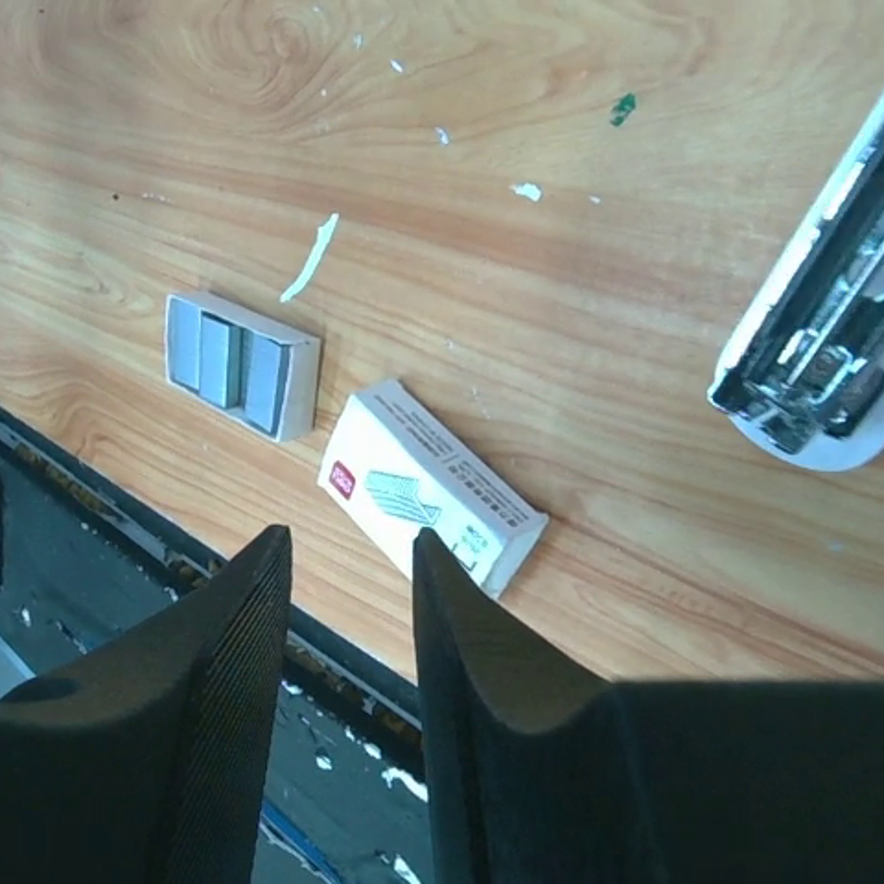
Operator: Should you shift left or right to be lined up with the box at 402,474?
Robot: right
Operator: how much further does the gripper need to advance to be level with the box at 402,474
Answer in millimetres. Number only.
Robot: 33
